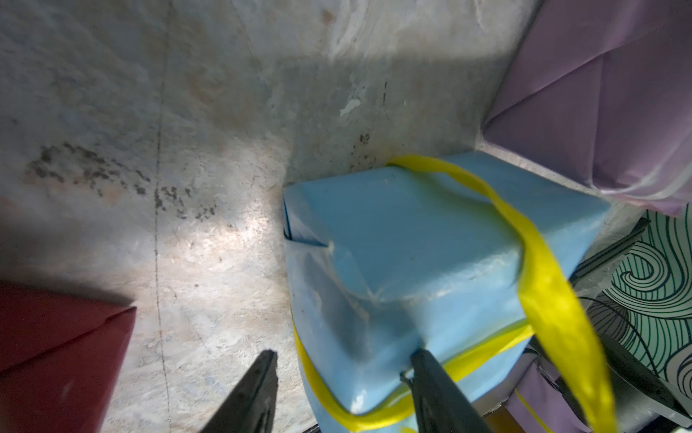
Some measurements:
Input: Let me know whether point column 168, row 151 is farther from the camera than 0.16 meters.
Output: No.
